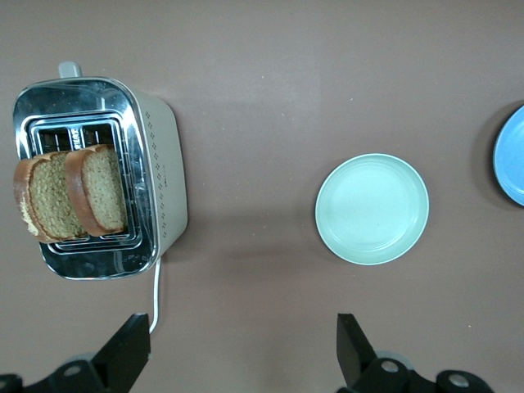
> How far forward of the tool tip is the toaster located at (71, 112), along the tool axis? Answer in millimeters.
The toaster located at (71, 112): 214 millimeters.
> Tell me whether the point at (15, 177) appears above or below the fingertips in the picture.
The point at (15, 177) appears above the fingertips in the picture.
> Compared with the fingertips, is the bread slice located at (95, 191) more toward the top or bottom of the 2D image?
The bread slice located at (95, 191) is nearer the top of the 2D image than the fingertips.
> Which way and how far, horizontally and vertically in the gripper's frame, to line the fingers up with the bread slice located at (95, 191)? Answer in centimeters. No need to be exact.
It's 18 centimeters left and 5 centimeters up.
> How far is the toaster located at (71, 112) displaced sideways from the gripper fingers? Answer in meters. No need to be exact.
It's 0.21 meters left.
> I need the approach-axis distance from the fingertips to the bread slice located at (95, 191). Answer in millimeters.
194 millimeters along the approach axis.
